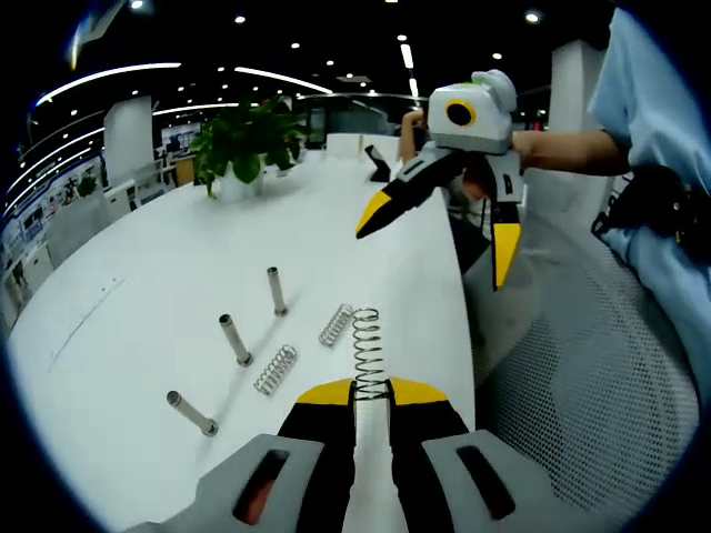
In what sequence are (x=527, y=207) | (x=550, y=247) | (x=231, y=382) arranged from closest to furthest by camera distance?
(x=231, y=382) → (x=550, y=247) → (x=527, y=207)

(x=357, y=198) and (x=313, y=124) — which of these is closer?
(x=357, y=198)

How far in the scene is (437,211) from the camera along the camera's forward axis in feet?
1.928

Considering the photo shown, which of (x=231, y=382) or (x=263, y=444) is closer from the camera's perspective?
(x=263, y=444)

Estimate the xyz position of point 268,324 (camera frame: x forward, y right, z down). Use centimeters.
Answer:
(24.3, -10.8, 6.1)

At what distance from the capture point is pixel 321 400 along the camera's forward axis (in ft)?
0.268

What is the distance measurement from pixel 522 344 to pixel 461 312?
0.300 feet

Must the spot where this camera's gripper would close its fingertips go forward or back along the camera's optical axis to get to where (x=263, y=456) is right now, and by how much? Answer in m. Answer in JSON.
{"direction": "back", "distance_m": 0.070}

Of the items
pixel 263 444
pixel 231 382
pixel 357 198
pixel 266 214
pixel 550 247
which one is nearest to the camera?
pixel 263 444

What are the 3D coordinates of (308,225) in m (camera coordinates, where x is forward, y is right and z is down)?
(0.463, -0.115, -0.089)

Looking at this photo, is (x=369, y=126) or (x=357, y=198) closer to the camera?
(x=357, y=198)

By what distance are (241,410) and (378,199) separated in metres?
0.234

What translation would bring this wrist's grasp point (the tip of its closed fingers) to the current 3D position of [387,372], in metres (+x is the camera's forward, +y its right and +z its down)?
(0.090, 0.017, 0.037)

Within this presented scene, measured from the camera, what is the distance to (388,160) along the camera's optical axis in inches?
51.27

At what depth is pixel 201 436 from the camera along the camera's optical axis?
0.124 m

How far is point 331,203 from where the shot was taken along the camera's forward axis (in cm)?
58.4

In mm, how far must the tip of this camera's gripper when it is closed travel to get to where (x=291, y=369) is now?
117

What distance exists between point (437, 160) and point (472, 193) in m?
0.056

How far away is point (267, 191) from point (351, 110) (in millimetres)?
5608

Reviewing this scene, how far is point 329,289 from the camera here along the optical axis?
0.302 metres

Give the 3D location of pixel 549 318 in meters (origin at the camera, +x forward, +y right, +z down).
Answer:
(0.187, 0.192, 0.050)

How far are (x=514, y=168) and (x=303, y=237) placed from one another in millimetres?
354

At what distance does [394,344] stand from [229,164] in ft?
1.977

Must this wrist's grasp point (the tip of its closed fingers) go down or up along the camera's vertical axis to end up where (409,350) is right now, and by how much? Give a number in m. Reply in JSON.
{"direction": "down", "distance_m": 0.023}

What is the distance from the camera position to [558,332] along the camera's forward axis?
0.169 meters

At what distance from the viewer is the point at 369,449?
0.467 feet

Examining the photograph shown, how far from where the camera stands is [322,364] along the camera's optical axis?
0.682ft
